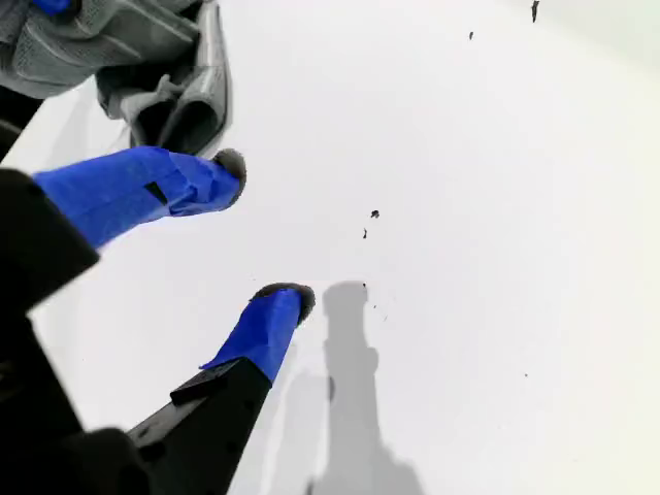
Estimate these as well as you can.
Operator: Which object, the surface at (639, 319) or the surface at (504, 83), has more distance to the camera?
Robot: The surface at (504, 83), I'd say.
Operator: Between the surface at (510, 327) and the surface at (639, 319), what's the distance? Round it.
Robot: Roughly 3 centimetres in a straight line.
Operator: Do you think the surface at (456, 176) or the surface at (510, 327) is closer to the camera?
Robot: That's the surface at (510, 327).
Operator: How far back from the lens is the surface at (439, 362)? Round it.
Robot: It's roughly 14 centimetres from the lens.
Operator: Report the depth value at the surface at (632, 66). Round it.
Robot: I'd estimate 13 centimetres.
